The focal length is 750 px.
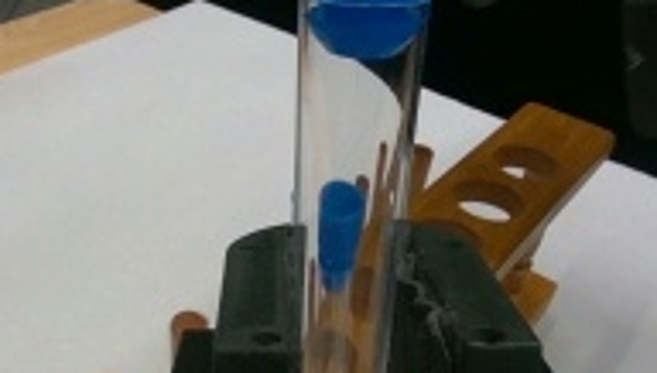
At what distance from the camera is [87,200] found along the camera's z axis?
0.347m

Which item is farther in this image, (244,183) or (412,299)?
(244,183)

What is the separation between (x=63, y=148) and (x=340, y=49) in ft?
1.120

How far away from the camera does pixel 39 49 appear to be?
1.675ft

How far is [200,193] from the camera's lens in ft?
1.197

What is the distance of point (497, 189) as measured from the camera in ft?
0.798

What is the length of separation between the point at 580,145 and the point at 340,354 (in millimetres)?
215

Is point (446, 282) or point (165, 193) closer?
point (446, 282)

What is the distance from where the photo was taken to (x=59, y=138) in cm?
38.9

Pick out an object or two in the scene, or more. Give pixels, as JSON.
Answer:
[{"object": "clear test tube", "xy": [354, 196]}]

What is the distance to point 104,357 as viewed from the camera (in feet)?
0.882

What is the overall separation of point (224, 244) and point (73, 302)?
0.240 ft

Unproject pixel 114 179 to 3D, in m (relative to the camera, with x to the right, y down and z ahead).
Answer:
(-0.106, -0.003, 0.364)

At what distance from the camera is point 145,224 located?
33.9 cm

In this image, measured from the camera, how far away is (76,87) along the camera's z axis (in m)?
0.437

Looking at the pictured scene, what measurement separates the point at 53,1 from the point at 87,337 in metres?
1.999

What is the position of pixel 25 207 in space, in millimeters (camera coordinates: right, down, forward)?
(-141, 9, 337)

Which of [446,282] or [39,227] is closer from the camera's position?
[446,282]
